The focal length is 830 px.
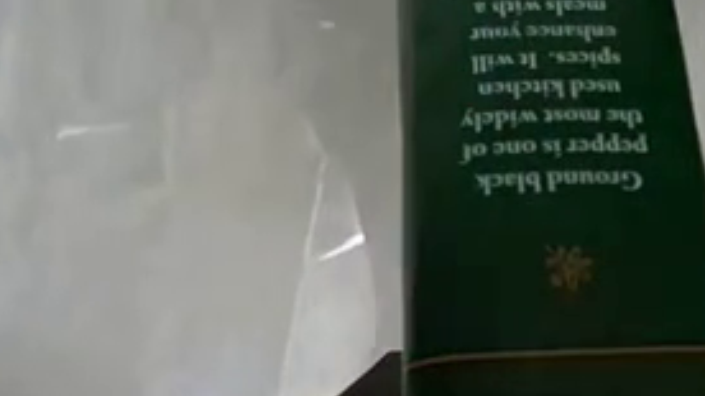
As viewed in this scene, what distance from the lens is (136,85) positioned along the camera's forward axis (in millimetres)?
157

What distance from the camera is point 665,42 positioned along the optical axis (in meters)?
0.082

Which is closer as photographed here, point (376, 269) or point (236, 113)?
point (236, 113)

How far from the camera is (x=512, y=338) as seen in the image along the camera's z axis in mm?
71

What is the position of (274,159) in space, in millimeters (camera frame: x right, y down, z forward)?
(-15, -7, 168)

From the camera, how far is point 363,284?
190mm

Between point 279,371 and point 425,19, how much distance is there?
13.5 cm

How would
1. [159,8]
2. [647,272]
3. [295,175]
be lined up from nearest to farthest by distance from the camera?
1. [647,272]
2. [159,8]
3. [295,175]

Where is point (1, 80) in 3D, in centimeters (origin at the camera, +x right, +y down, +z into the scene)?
(-6.1, -2.0, 15.5)

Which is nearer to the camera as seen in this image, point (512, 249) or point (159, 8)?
point (512, 249)

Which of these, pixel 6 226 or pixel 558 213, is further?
pixel 6 226

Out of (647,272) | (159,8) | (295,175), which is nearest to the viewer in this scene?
(647,272)

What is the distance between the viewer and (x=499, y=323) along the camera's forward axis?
0.072 metres

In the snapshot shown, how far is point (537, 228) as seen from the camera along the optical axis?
75mm

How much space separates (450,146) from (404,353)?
0.066 ft

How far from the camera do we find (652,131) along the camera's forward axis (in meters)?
0.078

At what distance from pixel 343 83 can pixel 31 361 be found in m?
0.098

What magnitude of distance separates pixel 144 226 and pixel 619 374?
0.411 ft

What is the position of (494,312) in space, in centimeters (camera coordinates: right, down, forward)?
(1.3, 1.0, 7.2)

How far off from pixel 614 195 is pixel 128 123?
10.9cm

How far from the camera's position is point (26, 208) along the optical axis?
0.171 meters

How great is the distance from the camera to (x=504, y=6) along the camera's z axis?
0.085 m
